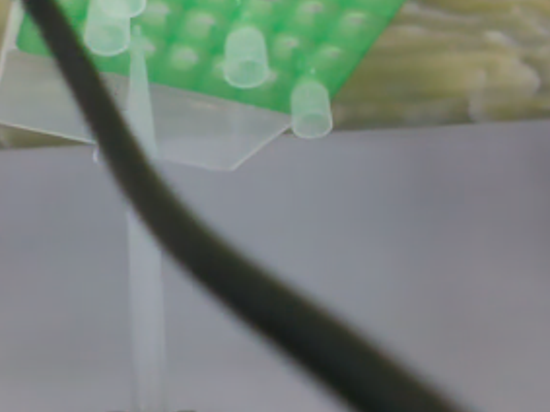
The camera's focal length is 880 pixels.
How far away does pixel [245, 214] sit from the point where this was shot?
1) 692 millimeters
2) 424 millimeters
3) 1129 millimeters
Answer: 1)
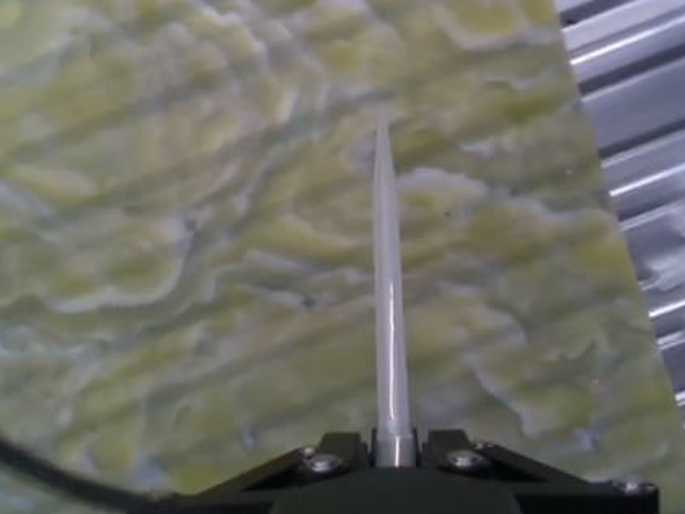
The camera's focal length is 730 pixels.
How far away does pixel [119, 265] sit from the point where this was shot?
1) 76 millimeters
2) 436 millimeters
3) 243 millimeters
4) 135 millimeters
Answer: 2)
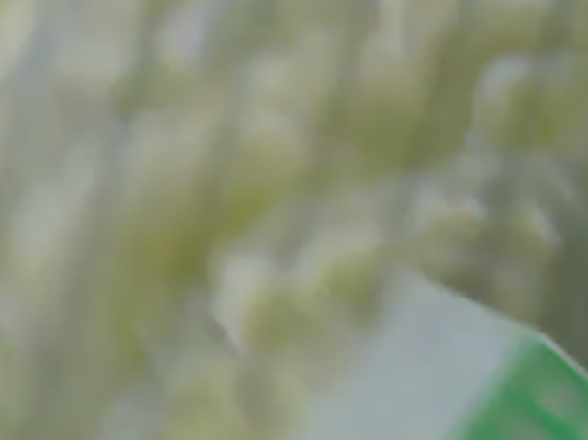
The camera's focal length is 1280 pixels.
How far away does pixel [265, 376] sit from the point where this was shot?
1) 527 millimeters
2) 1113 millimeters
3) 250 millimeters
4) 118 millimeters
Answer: 1)
